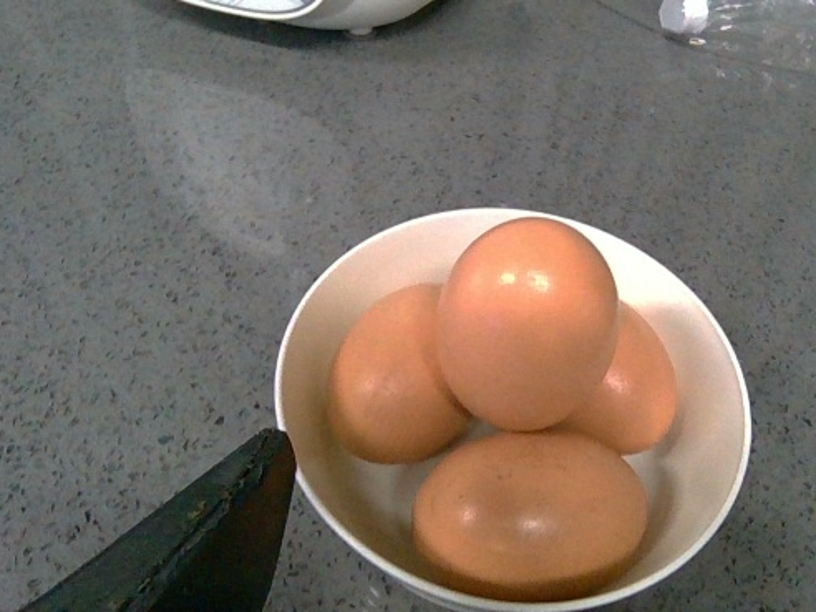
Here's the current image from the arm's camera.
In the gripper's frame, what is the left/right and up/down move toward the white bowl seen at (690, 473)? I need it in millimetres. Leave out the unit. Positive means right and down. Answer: 41, 53
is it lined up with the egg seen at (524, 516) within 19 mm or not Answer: Nope.
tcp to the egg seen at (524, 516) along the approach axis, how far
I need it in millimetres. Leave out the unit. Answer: 23
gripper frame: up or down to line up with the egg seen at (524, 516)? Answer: down
